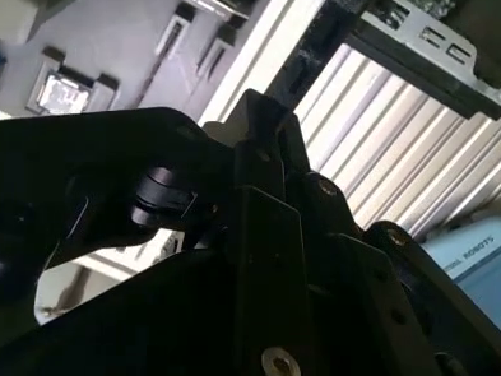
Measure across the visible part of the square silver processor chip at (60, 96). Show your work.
Actual span ≈ 3.8 cm
Endpoints: (40, 88), (85, 107)
Apparent span = √((85 − 40)² + (107 − 88)²) = 49 px
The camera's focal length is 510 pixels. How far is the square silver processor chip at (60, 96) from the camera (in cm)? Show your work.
Depth = focal length × actual span / apparent span = 510 × 3.8 / 49 = 39.6 cm
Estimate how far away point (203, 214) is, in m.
0.11
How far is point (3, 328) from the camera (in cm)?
6.6
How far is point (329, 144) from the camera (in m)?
0.45
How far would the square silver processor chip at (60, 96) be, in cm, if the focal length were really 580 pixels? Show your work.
Depth = focal length × actual span / apparent span = 580 × 3.8 / 49 = 45.0 cm
